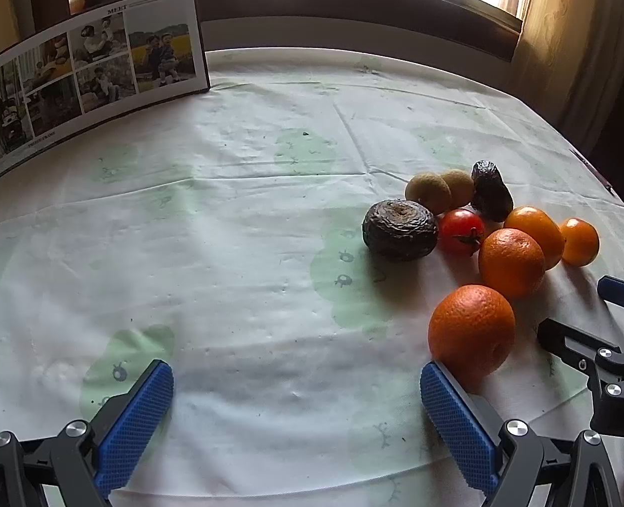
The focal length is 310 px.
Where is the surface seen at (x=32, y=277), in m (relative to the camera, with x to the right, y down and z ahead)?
(-0.168, 0.010, 0.127)

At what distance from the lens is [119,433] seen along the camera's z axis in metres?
0.06

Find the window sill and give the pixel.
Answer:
(348, 11)

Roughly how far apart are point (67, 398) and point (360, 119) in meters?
0.30

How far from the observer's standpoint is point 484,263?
0.14 metres

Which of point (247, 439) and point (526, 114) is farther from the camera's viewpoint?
point (526, 114)

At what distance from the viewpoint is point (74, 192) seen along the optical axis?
179 millimetres

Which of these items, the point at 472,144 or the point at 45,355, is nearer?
the point at 45,355

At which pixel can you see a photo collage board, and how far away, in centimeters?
[91,76], 22.5 centimeters

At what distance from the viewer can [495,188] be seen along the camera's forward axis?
0.17 meters

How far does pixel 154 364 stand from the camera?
0.10 meters

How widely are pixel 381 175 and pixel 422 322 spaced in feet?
0.38

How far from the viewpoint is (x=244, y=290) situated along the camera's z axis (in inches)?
5.36

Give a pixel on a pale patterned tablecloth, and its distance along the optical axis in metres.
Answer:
(223, 251), 0.151 metres

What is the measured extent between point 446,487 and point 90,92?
0.42 m

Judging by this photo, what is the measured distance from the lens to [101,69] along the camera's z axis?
0.744 ft

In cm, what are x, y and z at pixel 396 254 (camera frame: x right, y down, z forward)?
(4.1, 0.0, 14.4)

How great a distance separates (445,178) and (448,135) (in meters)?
0.12

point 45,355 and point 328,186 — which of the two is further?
point 328,186

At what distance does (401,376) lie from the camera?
116mm
